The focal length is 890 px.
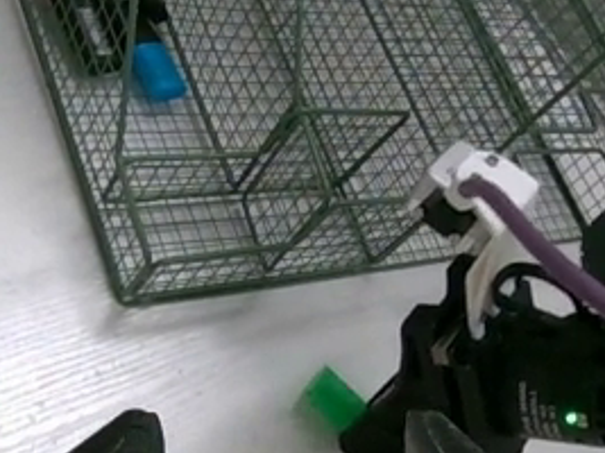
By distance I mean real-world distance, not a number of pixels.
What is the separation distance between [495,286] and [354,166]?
211 millimetres

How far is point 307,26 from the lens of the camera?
66.8 cm

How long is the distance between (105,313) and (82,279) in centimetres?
2.2

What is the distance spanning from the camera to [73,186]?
0.496 m

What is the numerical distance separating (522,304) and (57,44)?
0.316m

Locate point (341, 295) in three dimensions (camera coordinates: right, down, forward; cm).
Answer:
(2.4, 4.4, 54.8)

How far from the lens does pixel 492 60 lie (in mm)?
759

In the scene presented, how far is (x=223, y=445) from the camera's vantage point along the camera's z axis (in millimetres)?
455

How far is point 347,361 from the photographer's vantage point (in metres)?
0.523

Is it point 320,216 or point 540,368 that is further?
point 320,216

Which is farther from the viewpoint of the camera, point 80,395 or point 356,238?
point 356,238

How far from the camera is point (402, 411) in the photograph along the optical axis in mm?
432

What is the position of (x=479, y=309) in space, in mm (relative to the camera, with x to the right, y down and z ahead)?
(77, 37, 384)

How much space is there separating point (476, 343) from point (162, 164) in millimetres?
234

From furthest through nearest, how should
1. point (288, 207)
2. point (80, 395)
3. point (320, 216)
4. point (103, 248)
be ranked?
point (288, 207) → point (320, 216) → point (103, 248) → point (80, 395)

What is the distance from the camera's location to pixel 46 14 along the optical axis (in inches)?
21.56

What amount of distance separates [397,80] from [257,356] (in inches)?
11.09

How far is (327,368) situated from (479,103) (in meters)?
0.314

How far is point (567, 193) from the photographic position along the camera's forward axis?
0.714 meters

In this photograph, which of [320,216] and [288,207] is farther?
[288,207]

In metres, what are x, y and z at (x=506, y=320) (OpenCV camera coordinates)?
(0.091, 0.043, 0.394)

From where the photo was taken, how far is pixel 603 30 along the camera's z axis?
2.744 feet

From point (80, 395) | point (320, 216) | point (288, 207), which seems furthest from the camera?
point (288, 207)
